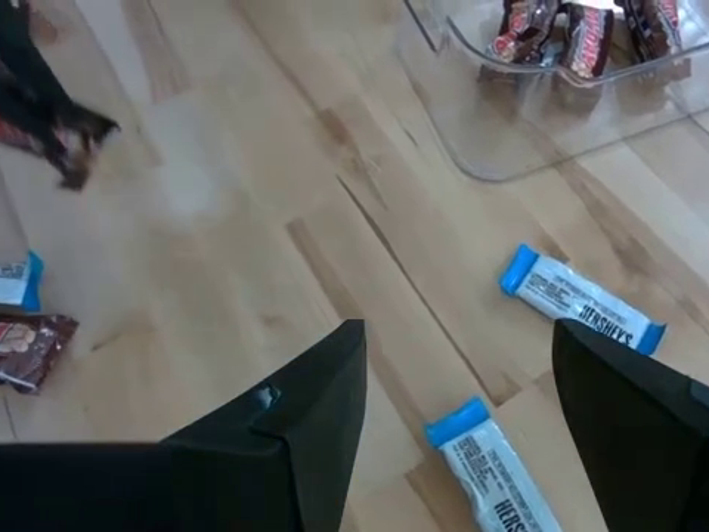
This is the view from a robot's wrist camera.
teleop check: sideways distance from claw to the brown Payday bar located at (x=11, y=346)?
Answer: left by 21.6 centimetres
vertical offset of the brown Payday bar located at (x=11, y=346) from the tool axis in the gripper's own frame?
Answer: down by 6.5 centimetres
